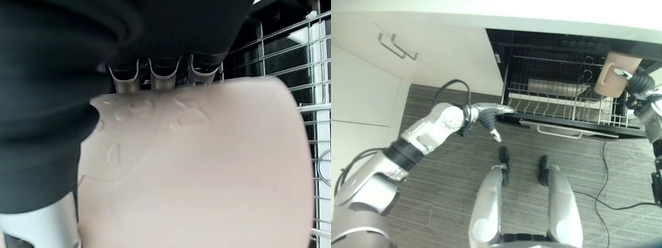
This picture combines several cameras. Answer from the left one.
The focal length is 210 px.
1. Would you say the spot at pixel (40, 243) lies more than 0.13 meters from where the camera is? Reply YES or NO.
NO.
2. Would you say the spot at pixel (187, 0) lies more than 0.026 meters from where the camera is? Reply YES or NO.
YES.
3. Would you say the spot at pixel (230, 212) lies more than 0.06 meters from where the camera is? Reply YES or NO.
YES.
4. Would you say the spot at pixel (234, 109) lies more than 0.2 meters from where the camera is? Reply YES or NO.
NO.
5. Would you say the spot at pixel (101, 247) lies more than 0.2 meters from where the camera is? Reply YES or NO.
NO.
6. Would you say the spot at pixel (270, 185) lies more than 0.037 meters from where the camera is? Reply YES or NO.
YES.
